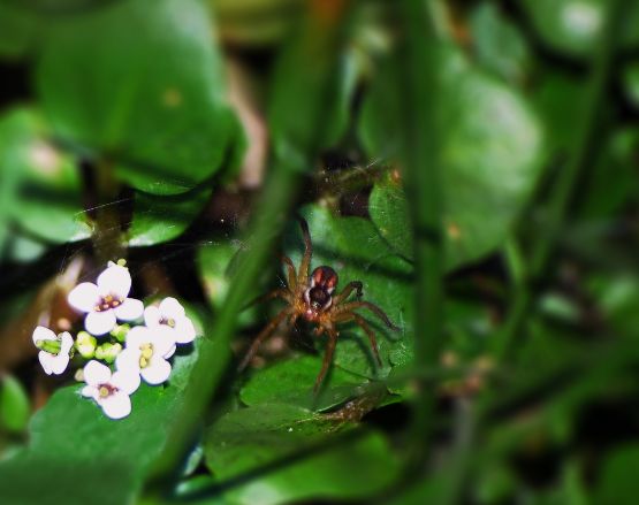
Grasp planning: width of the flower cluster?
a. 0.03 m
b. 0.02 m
b.
